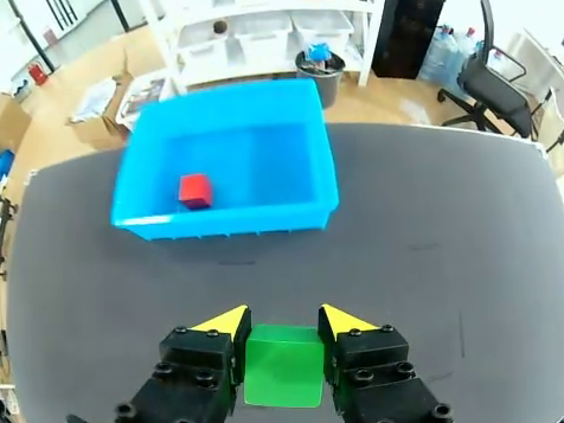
The red cube at column 194, row 190 has a depth from the camera of 263 mm.
Relative to the camera, point column 200, row 20 sits at a depth of 883 mm.
Point column 399, row 234 is at a depth of 262 mm.
